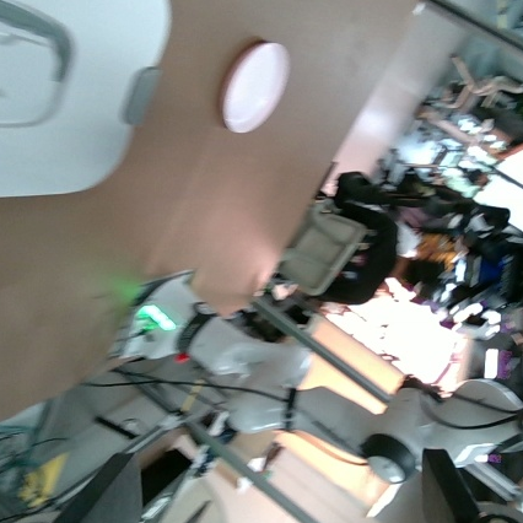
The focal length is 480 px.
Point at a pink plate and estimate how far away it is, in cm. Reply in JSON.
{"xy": [255, 87], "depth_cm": 90.8}
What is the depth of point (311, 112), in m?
1.20
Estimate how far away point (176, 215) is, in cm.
96.2
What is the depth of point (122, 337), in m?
1.08
